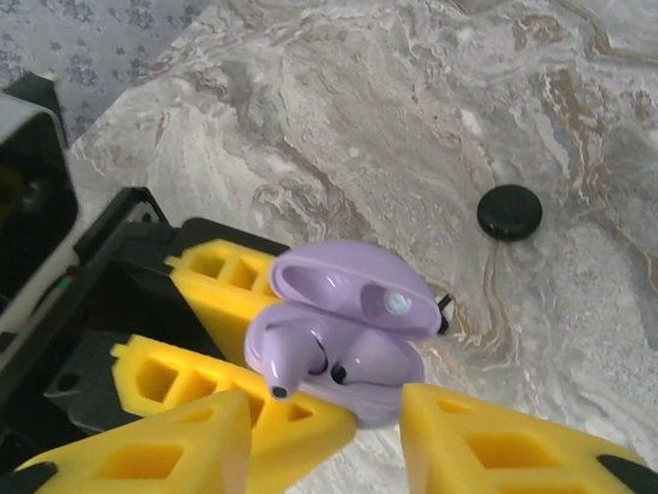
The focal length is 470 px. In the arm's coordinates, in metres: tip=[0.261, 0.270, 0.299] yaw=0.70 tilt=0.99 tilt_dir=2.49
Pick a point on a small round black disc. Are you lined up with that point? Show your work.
Small round black disc: pixel (511, 212)
Spot straight below the gripper: (367, 427)
Gap right in the image ~ 0.072 m
Gap up in the image ~ 0.179 m
Image right, in the arm's axes = (cos(yaw), sin(yaw)) = (cos(0.70), sin(0.70)) = (0.765, 0.644)
Image up, in the arm's axes = (-sin(yaw), cos(yaw)) = (-0.644, 0.765)
Move = gap right * image right + gap up * image up = 0.072 * (0.765, 0.644) + 0.179 * (-0.644, 0.765) = (-0.060, 0.183) m
New position = tip + move = (0.261, 0.270) + (-0.060, 0.183) = (0.201, 0.453) m
Distance to move = sqrt((-0.060)**2 + 0.183**2) = 0.193 m
Lined up (within 0.02 m)? 0.193 >= 0.02, so no
